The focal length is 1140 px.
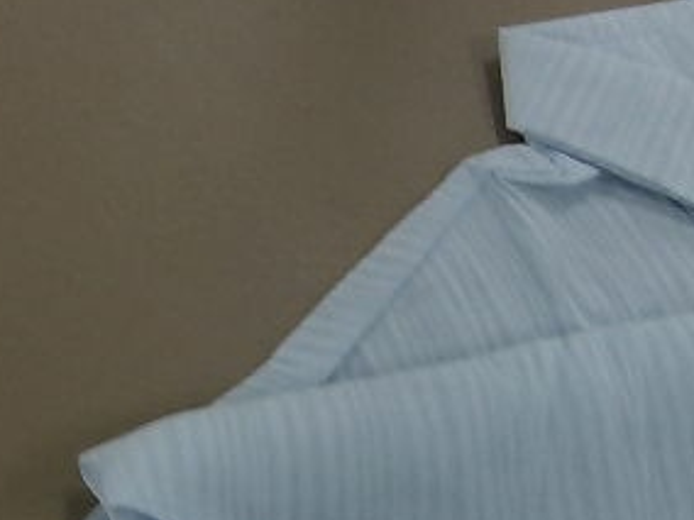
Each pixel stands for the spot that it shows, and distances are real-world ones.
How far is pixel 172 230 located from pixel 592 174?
0.131 metres

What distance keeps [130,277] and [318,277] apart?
0.174 ft

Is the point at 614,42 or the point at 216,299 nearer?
the point at 216,299

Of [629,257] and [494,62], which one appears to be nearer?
[629,257]

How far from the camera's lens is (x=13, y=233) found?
1.010 ft

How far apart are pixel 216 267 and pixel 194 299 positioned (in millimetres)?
12

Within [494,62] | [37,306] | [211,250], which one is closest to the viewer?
[37,306]

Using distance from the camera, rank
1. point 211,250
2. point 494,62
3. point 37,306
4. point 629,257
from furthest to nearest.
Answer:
point 494,62 > point 629,257 > point 211,250 > point 37,306

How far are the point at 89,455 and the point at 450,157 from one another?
152mm

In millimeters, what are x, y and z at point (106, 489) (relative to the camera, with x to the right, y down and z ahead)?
(-56, 54, 259)

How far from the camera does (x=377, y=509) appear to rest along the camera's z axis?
0.283 metres

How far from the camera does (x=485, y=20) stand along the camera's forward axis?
15.36 inches

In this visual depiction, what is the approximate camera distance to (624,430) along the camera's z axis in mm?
311

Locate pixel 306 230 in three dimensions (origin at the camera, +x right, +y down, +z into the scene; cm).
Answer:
(-1.2, -0.8, 33.0)

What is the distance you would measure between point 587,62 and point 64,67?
0.167 metres

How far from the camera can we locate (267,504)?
273mm

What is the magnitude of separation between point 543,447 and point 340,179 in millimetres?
98

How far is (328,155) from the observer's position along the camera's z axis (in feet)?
1.135

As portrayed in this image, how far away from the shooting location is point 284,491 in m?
0.275

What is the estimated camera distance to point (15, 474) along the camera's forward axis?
272mm

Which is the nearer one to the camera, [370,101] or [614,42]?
[370,101]

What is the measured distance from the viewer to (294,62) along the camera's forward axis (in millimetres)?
362

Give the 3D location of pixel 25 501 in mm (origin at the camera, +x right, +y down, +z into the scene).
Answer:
(-78, 59, 269)
